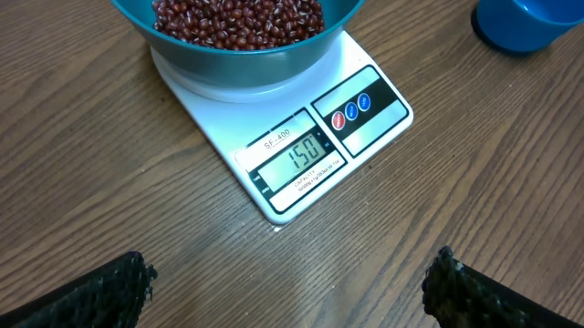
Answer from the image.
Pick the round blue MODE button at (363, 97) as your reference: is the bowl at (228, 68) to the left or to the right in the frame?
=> left
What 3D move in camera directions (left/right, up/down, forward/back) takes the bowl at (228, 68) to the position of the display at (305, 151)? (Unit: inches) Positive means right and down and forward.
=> (+1.8, +1.8, +2.3)
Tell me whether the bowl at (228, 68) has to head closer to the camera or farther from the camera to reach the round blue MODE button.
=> farther
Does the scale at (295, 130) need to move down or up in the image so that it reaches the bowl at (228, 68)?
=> up
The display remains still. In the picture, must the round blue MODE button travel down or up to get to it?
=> down
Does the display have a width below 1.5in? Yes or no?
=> yes
